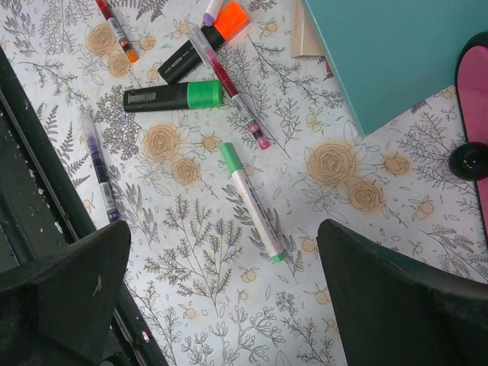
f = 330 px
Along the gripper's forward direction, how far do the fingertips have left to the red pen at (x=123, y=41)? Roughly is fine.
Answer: 27 cm
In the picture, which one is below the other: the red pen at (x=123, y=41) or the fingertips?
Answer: the fingertips
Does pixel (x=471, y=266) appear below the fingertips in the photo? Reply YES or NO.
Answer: YES
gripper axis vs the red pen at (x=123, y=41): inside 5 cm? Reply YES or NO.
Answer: NO
